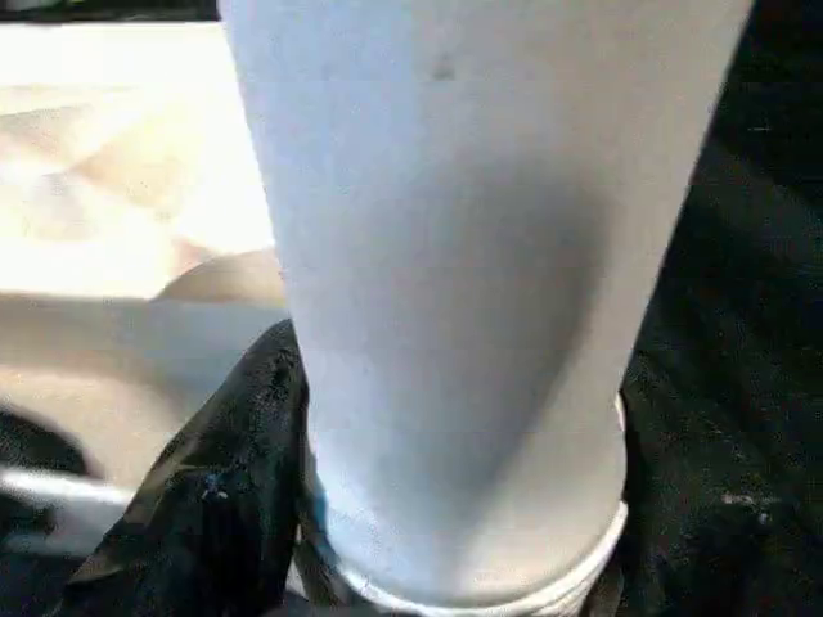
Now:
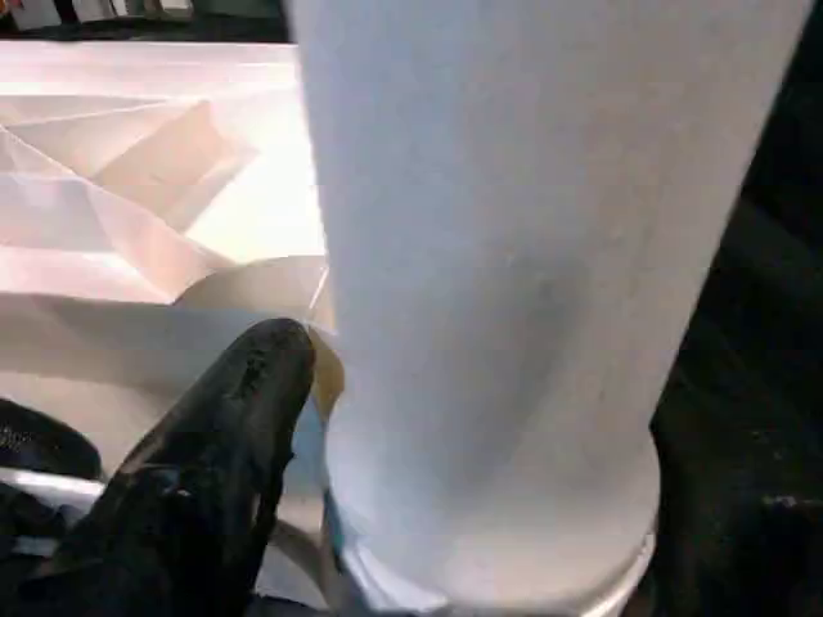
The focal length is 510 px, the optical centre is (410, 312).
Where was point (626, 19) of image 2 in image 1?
out of view
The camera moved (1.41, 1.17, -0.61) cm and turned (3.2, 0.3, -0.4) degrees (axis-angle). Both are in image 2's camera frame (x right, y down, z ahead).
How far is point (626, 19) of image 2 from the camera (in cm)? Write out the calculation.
Same point in image 1: out of view, so can't triangulate
Depth by eye ≈ 3.8 cm
